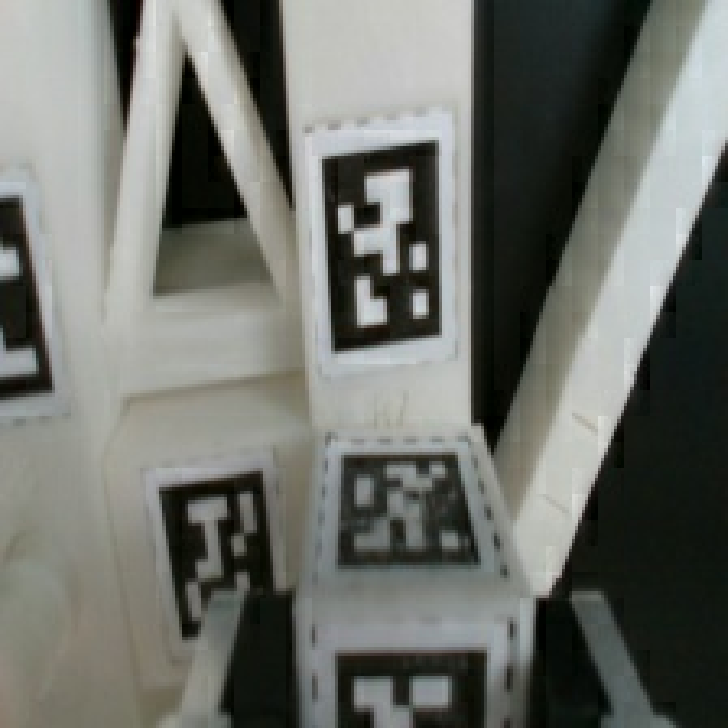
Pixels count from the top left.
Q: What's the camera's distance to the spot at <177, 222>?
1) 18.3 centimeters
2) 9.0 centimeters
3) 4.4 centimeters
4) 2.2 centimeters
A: 1
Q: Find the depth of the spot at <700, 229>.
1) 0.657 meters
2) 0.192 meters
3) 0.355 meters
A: 2
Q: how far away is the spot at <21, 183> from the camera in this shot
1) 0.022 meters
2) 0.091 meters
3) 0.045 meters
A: 2
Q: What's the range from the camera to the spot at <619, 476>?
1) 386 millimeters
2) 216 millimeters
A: 2
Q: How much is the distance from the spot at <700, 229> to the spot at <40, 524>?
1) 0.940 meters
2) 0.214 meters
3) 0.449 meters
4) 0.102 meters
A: 2
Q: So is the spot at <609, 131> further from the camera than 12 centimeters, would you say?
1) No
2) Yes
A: 2
